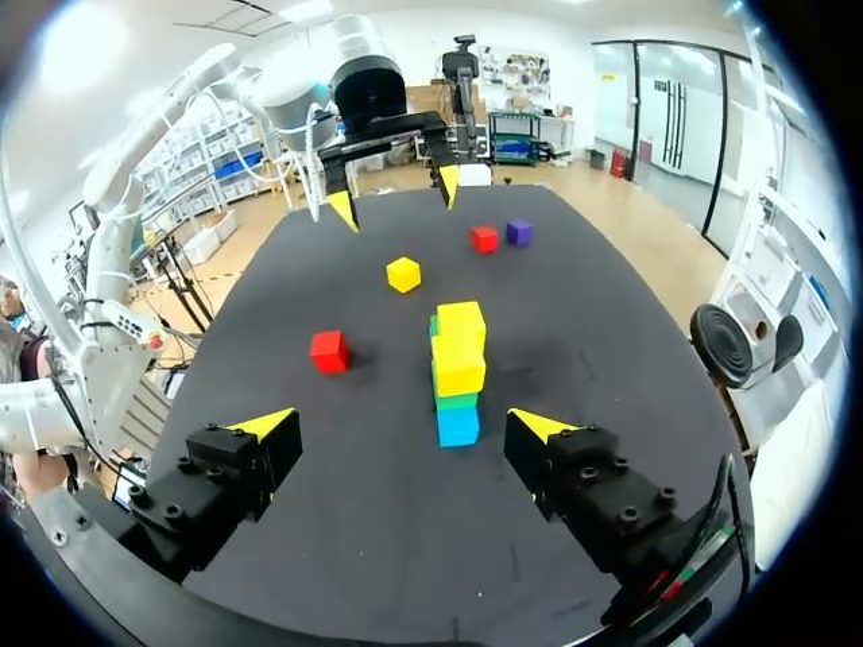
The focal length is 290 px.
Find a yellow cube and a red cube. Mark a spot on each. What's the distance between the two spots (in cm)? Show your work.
Yellow cube: pixel (402, 272), depth ≈ 35.3 cm
Red cube: pixel (331, 353), depth ≈ 26.6 cm
Offset across the image ≈ 11.1 cm
Depth offset = 35.3 − 26.6 = 8.7 cm
Straight-line distance = √(offset across the image² + depth offset²) = √(11.1² + 8.7²) = 14.1 cm
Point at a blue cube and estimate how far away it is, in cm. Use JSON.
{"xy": [456, 423], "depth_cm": 20.1}
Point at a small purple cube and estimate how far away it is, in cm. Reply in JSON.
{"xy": [519, 229], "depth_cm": 40.8}
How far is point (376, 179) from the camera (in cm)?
333.7
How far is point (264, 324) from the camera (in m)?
0.35
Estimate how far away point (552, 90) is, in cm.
308.5
